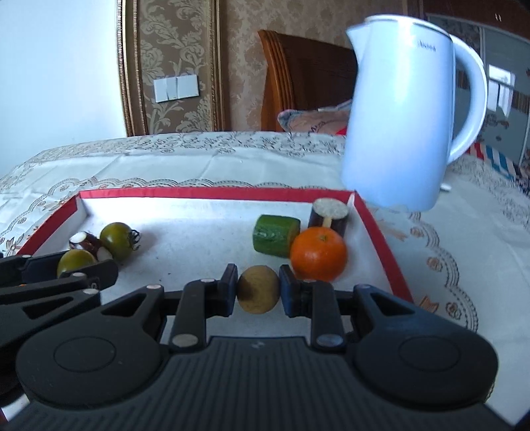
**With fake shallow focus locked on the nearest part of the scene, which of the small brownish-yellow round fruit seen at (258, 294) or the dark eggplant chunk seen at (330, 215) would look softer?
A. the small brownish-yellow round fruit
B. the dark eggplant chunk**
B

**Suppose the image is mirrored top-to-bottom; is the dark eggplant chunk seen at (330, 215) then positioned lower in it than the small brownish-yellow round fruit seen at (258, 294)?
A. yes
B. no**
A

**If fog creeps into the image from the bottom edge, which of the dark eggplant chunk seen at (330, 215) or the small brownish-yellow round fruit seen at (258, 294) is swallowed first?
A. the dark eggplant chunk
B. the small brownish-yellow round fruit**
B

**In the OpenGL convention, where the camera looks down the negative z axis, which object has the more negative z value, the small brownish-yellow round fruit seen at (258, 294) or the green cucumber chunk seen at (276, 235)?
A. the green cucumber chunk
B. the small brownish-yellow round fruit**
A

